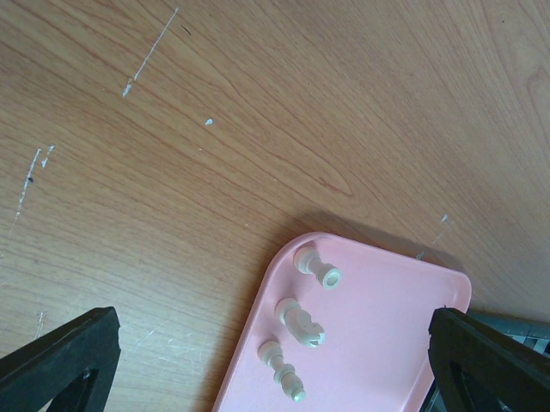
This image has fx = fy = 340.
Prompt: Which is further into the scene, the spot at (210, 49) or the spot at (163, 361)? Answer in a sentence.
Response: Comparing how far the spot at (210, 49) and the spot at (163, 361) are from the camera, the farther is the spot at (163, 361).

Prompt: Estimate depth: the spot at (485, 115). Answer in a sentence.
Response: From the viewpoint of this photo, the spot at (485, 115) is 264 millimeters away.

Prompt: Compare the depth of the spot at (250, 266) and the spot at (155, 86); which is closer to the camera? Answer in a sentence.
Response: Of the two, the spot at (250, 266) and the spot at (155, 86), the one nearest the camera is the spot at (155, 86).

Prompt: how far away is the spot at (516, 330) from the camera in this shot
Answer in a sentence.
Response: The image puts the spot at (516, 330) at a depth of 366 millimeters.

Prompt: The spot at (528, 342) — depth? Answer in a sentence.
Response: The spot at (528, 342) appears at a camera distance of 389 millimeters.

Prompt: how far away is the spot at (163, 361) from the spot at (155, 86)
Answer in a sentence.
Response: The spot at (163, 361) lies at a distance from the spot at (155, 86) of about 153 millimeters.

